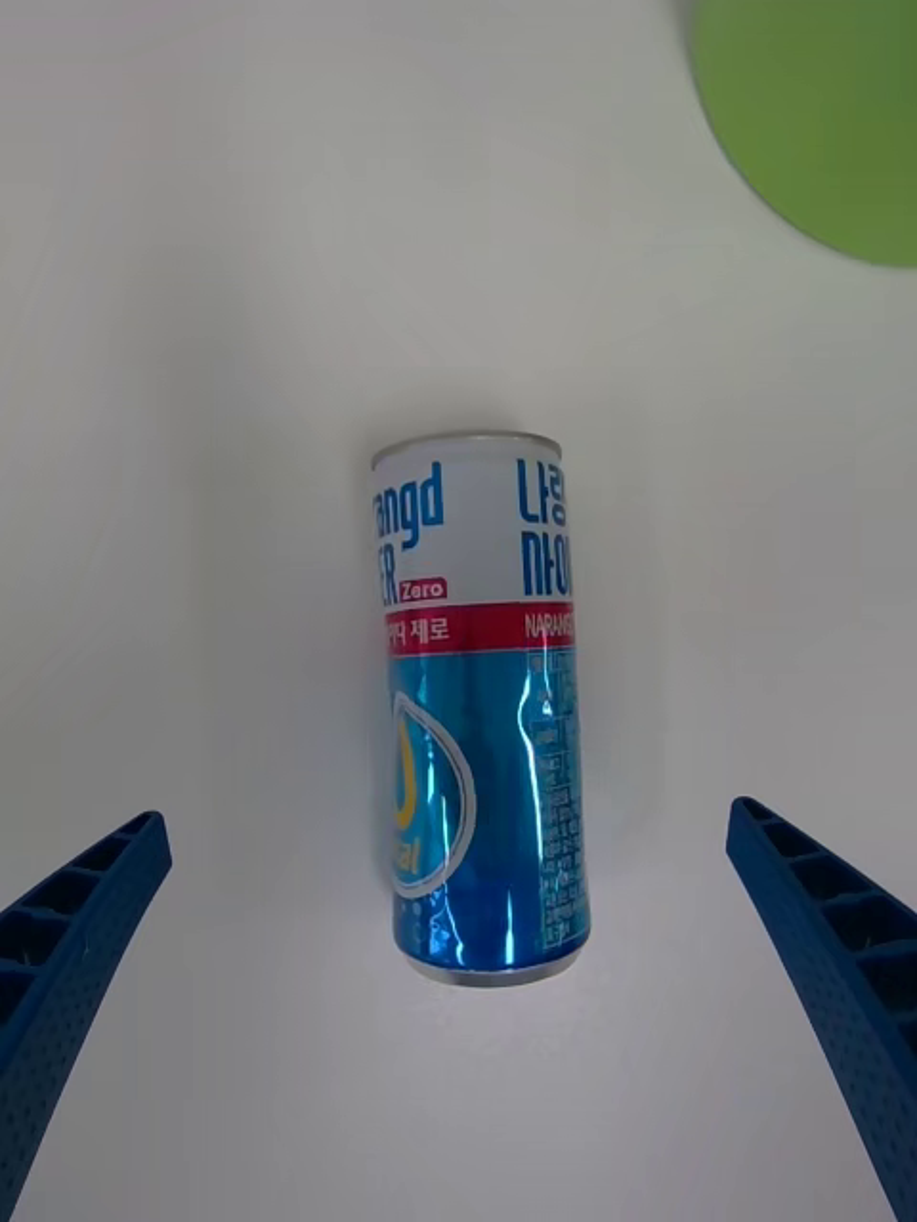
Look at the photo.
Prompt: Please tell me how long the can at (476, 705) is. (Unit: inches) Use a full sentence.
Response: Tip to tip, the can at (476, 705) measures about 5.2 inches.

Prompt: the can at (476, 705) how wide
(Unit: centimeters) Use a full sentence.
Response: The breadth of the can at (476, 705) is about 4.8 centimeters.

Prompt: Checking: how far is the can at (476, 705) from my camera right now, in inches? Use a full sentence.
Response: The can at (476, 705) lies at roughly 7.0 inches from the camera.

